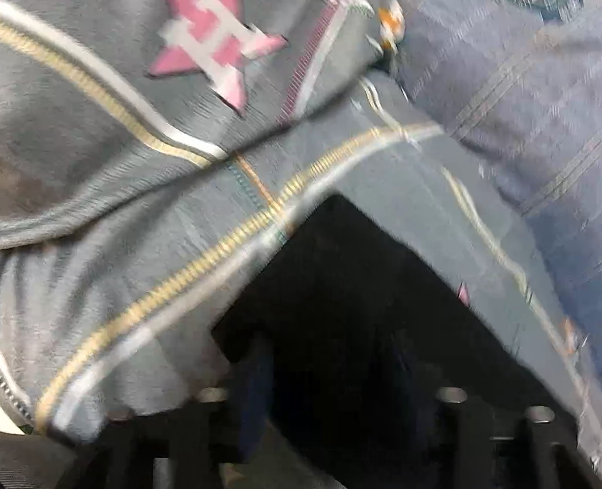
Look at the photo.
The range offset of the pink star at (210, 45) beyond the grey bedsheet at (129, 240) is 2.9cm.
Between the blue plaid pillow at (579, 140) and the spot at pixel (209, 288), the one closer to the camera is the spot at pixel (209, 288).
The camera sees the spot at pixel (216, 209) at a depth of 14.7cm.
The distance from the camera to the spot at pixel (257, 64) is 17.5cm.
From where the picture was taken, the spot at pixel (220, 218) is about 14.6cm away.
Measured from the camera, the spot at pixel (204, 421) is 6.2cm away.
